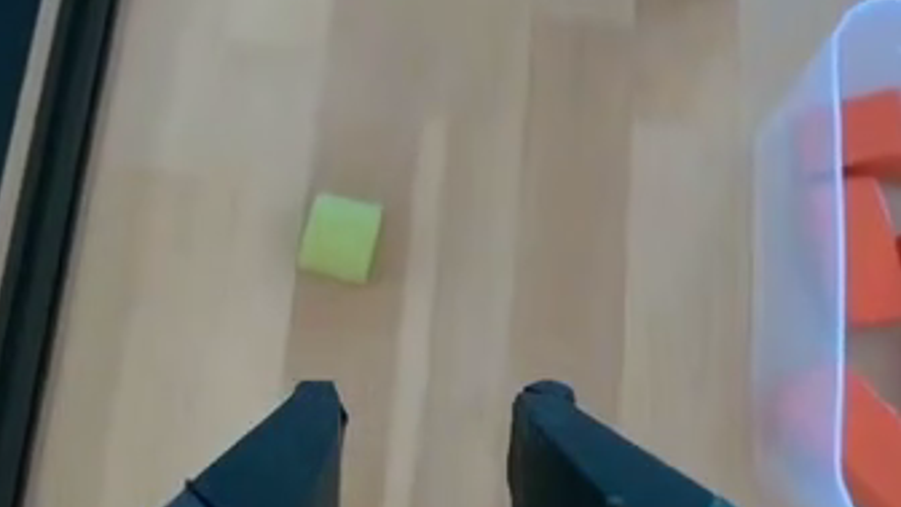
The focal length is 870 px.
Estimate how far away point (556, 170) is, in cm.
39.0
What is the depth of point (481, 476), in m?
0.357
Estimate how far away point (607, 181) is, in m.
0.388
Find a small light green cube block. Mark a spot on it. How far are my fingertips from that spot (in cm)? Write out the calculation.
Where the fingertips would meet: at (425, 421), depth ≈ 11.0 cm
Small light green cube block: at (341, 234), depth ≈ 38.1 cm
Ahead = object depth - fingertip depth = 38.1 - 11.0 = 27.1 cm
Right of the fingertips ≈ -1.2 cm
Down from the fingertips ≈ -3.4 cm
Straight-line distance = sqrt(ahead^2 + right^2 + down^2) = sqrt(27.1^2 + (-1.2)^2 + (-3.4)^2) = 27.3 cm
